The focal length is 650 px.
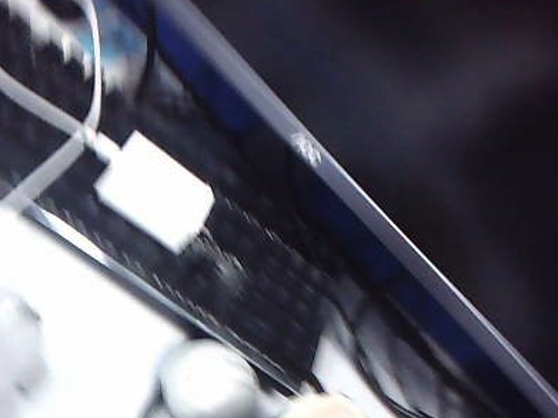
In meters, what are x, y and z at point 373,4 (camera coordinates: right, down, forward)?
(0.053, -0.116, 0.387)

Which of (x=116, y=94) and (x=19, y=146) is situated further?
(x=116, y=94)

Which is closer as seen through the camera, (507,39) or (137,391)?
(507,39)

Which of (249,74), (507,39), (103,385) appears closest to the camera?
(507,39)

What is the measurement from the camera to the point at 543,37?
35.8cm

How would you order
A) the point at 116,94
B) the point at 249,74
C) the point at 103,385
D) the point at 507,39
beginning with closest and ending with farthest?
the point at 507,39
the point at 103,385
the point at 249,74
the point at 116,94

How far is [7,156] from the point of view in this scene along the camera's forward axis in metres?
0.409

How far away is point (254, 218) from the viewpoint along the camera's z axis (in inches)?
20.29

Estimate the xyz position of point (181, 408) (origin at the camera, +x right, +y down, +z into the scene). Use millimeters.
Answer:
(-60, 125, 396)

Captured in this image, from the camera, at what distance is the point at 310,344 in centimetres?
48.1

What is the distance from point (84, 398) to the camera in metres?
0.386

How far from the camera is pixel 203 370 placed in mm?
404

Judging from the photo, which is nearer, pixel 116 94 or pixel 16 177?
pixel 16 177

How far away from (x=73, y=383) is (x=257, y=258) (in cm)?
17.0

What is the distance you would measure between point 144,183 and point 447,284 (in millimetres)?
217

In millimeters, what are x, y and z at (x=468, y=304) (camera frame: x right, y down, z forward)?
(130, 66, 456)

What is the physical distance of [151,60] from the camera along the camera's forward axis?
1.818ft

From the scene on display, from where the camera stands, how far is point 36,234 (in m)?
0.428

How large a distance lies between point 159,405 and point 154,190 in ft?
0.469

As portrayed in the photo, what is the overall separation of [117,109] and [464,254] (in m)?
0.267

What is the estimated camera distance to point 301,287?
0.507 meters

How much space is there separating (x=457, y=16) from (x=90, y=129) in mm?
244

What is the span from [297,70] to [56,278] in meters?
0.208
